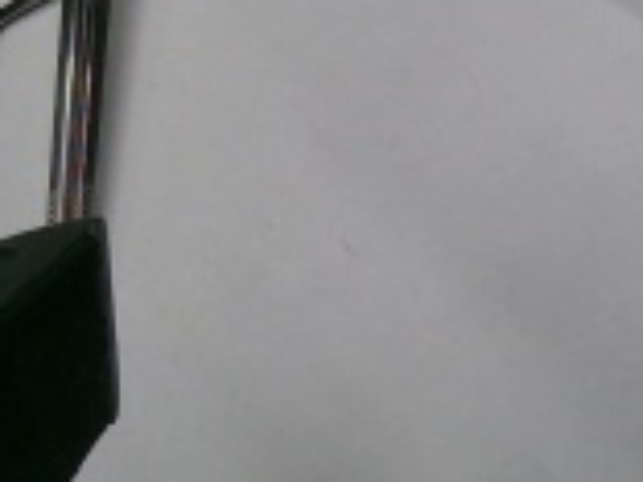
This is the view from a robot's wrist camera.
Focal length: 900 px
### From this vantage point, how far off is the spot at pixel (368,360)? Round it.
Depth: 17 centimetres.

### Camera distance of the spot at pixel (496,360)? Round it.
About 16 centimetres.

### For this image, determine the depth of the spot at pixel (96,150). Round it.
Somewhere near 21 centimetres.

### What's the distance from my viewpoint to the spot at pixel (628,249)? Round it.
Its depth is about 17 centimetres.

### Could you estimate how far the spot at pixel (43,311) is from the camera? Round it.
Looks like 8 centimetres.

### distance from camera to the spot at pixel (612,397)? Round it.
About 15 centimetres from the camera.

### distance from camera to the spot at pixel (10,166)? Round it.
Somewhere near 21 centimetres.

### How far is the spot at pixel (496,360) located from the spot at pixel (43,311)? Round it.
It comes to 10 centimetres.

